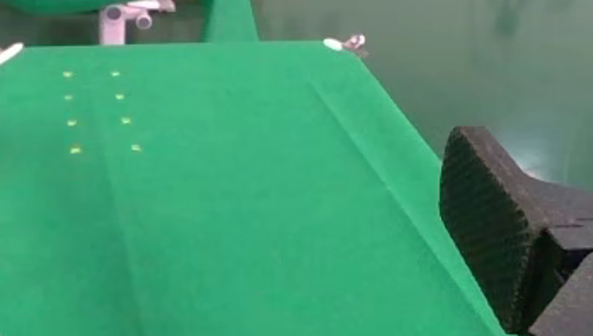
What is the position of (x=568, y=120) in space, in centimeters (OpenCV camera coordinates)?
(69.8, -13.2, 210.3)

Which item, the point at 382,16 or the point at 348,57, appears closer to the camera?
the point at 348,57

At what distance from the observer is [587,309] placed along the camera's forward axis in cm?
10.4

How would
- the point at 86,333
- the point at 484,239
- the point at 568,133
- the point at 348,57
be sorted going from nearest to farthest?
1. the point at 484,239
2. the point at 86,333
3. the point at 348,57
4. the point at 568,133

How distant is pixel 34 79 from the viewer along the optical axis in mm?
992

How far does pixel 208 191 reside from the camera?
0.843 m

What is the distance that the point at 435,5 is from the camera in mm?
2577

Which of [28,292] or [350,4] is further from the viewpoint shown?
[350,4]

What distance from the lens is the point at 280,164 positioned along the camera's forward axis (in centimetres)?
89.9

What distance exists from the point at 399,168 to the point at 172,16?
1.180 metres

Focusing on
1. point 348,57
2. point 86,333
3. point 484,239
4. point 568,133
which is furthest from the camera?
point 568,133

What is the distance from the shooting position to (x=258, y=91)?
102.2 centimetres

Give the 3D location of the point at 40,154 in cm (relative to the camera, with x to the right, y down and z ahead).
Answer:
(-31.1, -1.5, 86.6)

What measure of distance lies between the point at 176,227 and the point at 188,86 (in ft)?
0.939

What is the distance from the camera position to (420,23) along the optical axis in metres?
2.477

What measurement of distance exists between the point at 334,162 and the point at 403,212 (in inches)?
4.16

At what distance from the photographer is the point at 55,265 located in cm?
72.8

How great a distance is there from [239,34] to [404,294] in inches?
32.26

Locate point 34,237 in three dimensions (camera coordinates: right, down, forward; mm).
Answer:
(-275, 74, 755)

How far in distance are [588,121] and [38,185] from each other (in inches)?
65.35

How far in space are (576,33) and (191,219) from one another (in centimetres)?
202.2

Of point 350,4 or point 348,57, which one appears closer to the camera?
point 348,57

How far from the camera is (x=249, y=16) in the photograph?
144.9 cm
